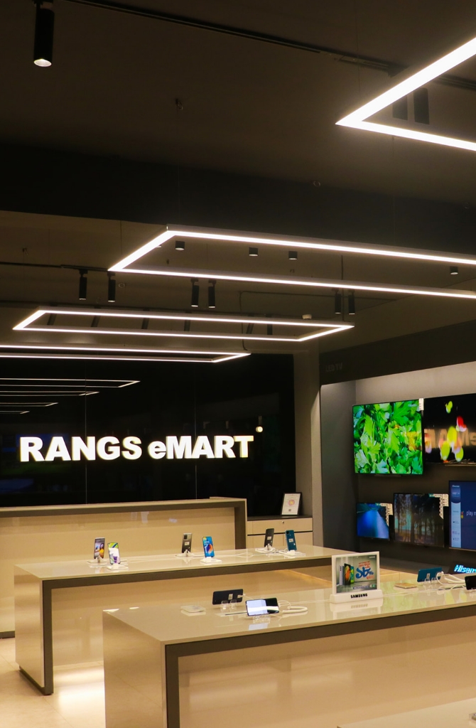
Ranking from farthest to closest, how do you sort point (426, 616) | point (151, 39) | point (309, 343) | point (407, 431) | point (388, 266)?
point (309, 343) → point (407, 431) → point (388, 266) → point (426, 616) → point (151, 39)

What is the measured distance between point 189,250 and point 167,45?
299 cm

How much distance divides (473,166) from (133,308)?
5.08 metres

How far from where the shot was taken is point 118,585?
641 cm

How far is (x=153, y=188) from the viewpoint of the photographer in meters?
5.17

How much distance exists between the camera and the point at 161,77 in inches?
159

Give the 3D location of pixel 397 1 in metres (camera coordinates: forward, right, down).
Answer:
(3.47, 0.72, -1.63)

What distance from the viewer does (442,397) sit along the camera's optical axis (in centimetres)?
870

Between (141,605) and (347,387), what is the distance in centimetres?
509

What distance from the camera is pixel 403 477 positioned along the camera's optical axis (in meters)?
9.55

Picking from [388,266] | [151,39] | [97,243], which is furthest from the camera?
[388,266]

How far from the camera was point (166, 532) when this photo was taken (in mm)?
8227

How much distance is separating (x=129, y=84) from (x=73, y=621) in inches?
172

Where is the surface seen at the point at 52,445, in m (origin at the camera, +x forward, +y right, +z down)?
(9.67, -2.32, 1.02)

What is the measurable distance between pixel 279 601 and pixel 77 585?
6.61 ft

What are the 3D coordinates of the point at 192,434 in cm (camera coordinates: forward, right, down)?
(1061, -63, 97)

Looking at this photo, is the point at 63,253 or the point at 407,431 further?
the point at 407,431

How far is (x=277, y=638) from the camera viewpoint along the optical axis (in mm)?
3855

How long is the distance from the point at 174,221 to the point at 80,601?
10.8ft

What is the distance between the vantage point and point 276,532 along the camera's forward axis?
10.2 m

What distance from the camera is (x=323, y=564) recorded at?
6750 mm

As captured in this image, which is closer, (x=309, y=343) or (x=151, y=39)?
(x=151, y=39)

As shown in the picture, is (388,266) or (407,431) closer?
(388,266)
